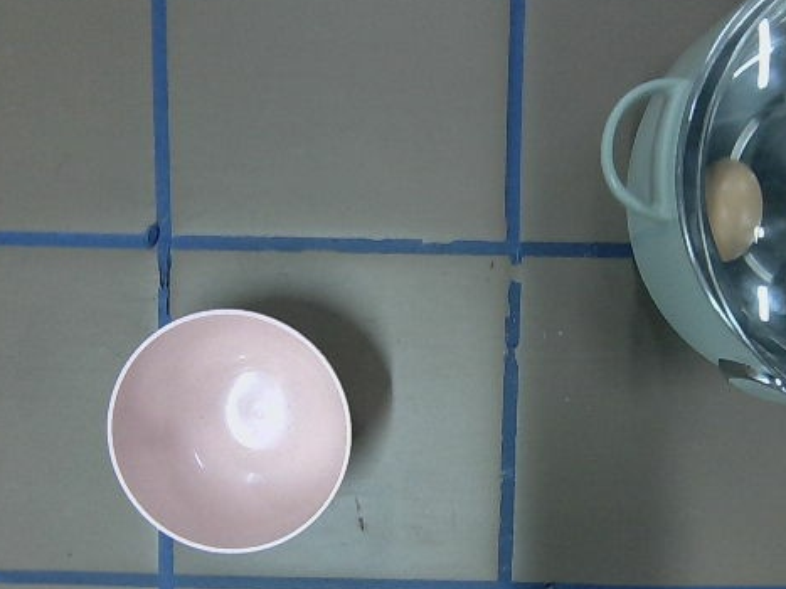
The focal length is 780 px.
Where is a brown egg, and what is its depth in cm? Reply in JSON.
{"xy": [734, 192], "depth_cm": 45.0}
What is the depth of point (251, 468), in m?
0.533
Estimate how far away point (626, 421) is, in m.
0.540
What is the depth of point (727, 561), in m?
0.548
